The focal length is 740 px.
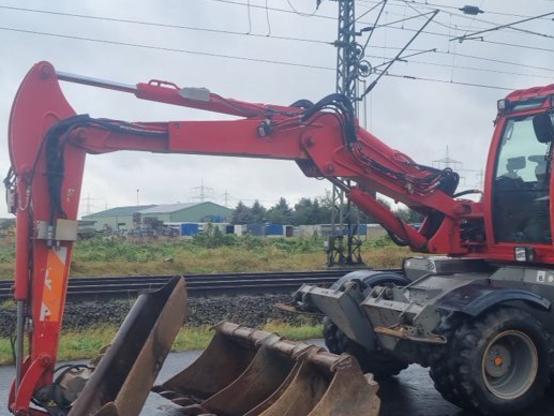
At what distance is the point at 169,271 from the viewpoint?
24268 mm

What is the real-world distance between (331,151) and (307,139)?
34 cm

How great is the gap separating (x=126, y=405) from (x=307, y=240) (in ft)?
118

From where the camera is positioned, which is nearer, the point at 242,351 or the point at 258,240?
the point at 242,351

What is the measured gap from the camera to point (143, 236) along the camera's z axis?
46887 mm

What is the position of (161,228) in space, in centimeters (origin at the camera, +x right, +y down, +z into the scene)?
(-850, 156, 5463)

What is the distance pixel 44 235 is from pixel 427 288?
3940 millimetres

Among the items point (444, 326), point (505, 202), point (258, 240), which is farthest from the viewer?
point (258, 240)

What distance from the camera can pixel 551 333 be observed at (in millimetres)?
7559

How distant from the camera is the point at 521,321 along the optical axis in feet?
22.9

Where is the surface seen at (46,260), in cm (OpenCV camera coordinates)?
(-187, 42, 603)

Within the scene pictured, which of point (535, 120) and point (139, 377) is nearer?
point (139, 377)

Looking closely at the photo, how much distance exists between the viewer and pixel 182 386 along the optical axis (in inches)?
295

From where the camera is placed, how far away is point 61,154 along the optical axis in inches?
240

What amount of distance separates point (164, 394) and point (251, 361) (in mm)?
909

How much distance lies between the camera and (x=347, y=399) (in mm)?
5816

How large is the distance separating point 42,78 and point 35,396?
101 inches

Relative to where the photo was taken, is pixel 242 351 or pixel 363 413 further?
pixel 242 351

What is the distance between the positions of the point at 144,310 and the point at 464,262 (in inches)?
160

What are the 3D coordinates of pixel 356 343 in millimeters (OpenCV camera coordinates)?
(901, 1542, 8361)

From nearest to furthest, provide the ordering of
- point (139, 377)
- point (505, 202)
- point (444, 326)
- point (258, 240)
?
point (139, 377)
point (444, 326)
point (505, 202)
point (258, 240)

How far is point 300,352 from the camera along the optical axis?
21.1ft

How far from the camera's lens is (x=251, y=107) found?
7.27 metres
